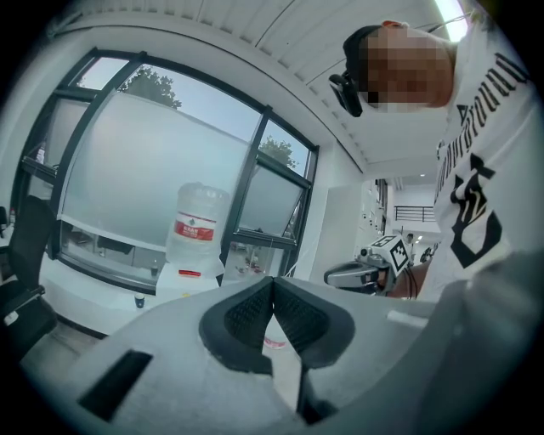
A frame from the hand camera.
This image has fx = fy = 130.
The point at (372, 211) appears at a camera distance of 1.32 meters.
From the viewpoint of this photo, the point at (281, 178) is 1.52 meters away.
The point at (320, 228) is farther from the camera than the point at (348, 279) by 1.22 meters.
The camera is separated from the point at (233, 130) by 1.16 meters.
